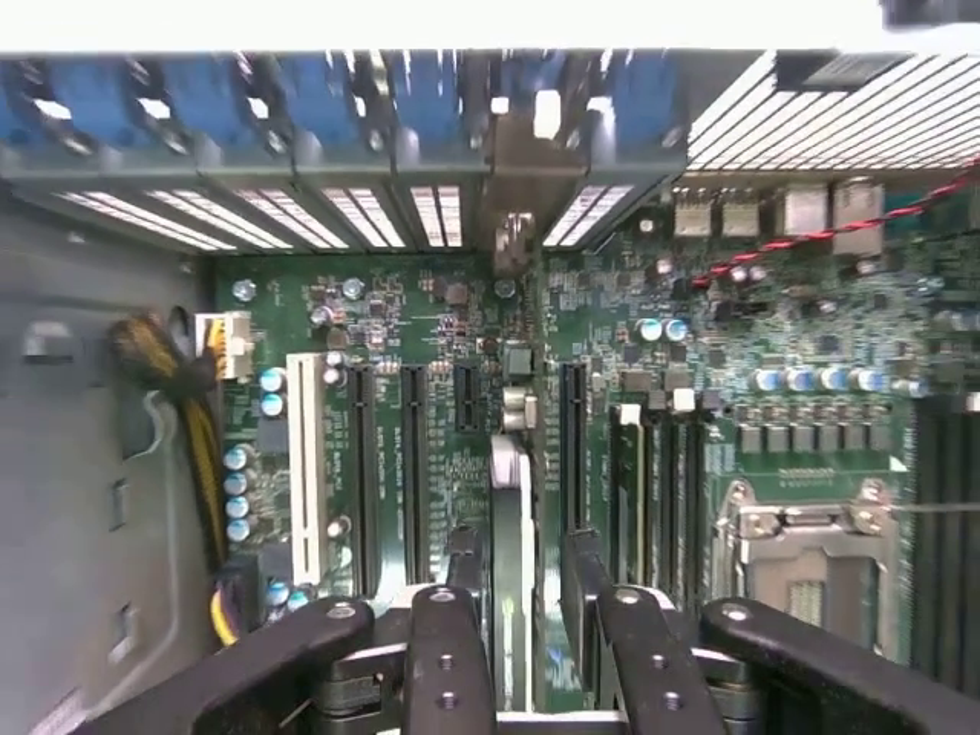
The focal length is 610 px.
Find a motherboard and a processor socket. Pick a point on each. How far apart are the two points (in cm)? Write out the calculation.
Motherboard: at (723, 424), depth ≈ 23.7 cm
Processor socket: at (821, 562), depth ≈ 23.8 cm
Gap across the image ≈ 6.8 cm
Depth gap = 23.8 − 23.7 = 0.1 cm
Total distance = √(gap across the image² + depth gap²) = √(6.8² + 0.1²) = 6.8 cm
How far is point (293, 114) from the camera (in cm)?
11.1
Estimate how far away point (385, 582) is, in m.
0.235
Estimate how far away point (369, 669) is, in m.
0.093
